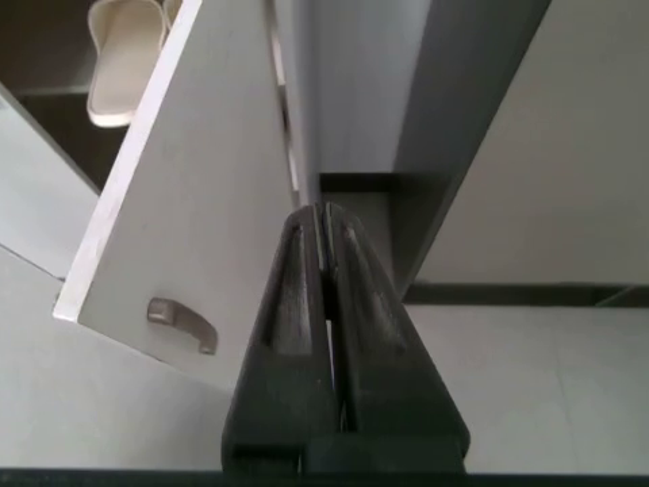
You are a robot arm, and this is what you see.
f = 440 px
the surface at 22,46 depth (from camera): 51.7 cm
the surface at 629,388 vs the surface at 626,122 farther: The surface at 629,388
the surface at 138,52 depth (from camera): 49.1 cm
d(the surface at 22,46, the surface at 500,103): 55.7 cm
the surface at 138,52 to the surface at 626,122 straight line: 51.9 cm
